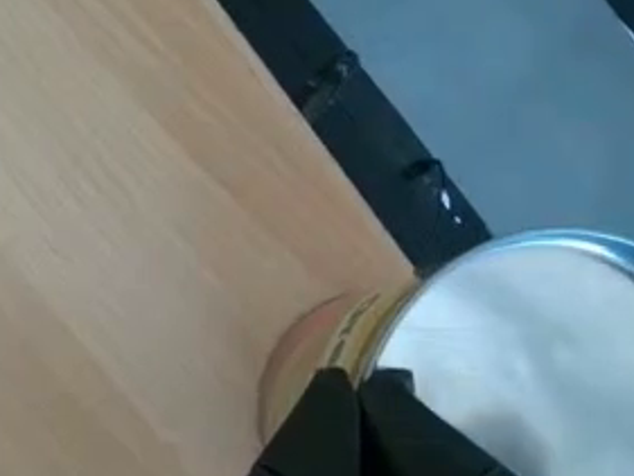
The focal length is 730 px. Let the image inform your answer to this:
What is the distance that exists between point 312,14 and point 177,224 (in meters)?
0.64

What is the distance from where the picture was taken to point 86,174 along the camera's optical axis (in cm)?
18.2

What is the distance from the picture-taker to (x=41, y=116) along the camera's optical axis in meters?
0.18

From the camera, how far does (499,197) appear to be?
1.46m

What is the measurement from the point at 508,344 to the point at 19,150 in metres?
0.12

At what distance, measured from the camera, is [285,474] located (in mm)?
70

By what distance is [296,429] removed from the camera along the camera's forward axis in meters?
0.08

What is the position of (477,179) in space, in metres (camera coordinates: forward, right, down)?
(1.440, 0.305, -0.110)

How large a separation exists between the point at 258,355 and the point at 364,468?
0.11 m

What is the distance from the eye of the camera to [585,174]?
1549 millimetres

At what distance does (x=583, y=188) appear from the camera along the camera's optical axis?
5.057 ft

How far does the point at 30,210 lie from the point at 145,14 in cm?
6.0

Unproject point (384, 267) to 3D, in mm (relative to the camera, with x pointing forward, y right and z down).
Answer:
(209, 19, 9)

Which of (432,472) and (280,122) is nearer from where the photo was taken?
(432,472)

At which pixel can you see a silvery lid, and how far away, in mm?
[585, 407], 134 mm

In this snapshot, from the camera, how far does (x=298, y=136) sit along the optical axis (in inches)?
8.07

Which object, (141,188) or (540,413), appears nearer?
(540,413)

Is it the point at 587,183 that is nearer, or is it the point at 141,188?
the point at 141,188
